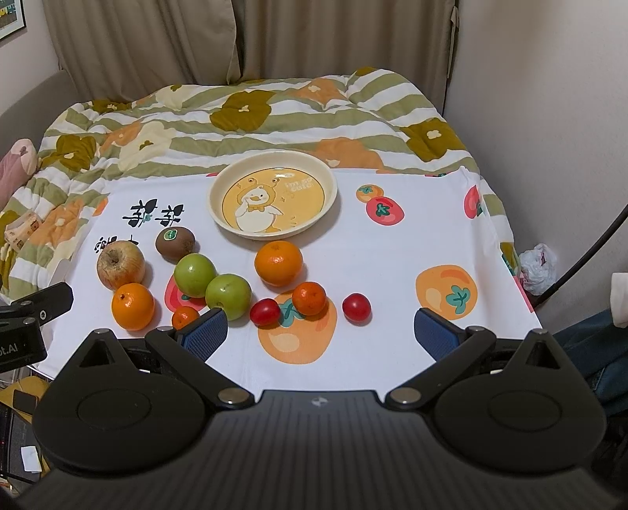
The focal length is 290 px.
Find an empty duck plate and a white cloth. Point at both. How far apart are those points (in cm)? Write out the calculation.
Empty duck plate: at (220, 212), depth ≈ 43.6 cm
White cloth: at (393, 255), depth ≈ 39.7 cm
Difference in the image plane ≈ 26.4 cm
Depth difference = 43.6 − 39.7 = 3.9 cm
Straight-line distance = √(difference in the image plane² + depth difference²) = √(26.4² + 3.9²) = 26.7 cm
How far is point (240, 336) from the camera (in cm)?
32.4
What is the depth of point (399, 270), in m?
0.382
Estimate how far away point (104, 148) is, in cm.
94.0
